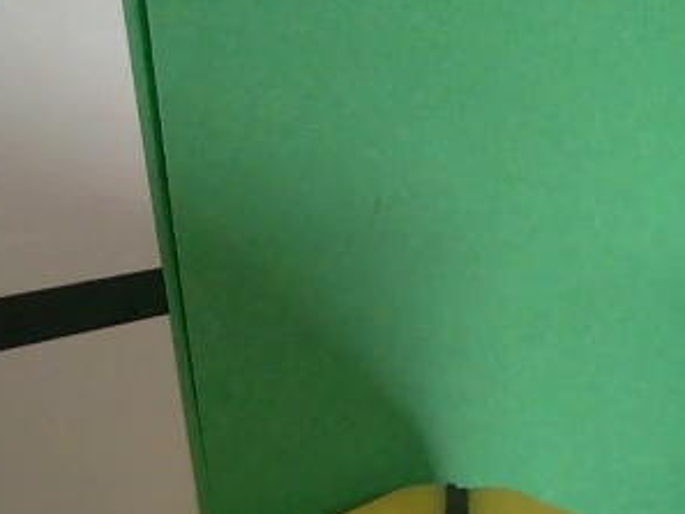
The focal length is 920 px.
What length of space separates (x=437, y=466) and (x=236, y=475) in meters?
0.024

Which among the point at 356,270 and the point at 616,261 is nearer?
the point at 356,270

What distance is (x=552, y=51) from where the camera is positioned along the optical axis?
10.1cm

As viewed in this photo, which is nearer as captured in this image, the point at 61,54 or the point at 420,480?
the point at 61,54

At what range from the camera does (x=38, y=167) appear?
72 millimetres

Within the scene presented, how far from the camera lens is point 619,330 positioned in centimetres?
11.1

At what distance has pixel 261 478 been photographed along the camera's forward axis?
0.280 feet

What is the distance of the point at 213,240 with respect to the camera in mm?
80

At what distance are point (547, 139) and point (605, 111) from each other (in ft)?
0.034

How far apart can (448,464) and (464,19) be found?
0.047 metres

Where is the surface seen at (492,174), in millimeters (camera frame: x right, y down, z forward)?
(16, -9, 98)

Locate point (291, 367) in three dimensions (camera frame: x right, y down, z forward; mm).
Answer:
(-4, 10, 86)

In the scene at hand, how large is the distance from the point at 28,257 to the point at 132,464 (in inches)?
0.76

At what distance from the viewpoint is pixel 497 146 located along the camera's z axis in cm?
9.8

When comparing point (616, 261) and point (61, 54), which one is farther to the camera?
point (616, 261)

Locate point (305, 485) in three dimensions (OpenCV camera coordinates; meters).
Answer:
(-0.003, 0.021, 0.088)

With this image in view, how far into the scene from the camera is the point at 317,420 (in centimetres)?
8.8

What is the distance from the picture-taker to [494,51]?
96 millimetres

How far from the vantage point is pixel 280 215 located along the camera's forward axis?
0.084 meters

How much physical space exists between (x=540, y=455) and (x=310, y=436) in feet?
0.105

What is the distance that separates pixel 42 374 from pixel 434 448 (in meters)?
0.041
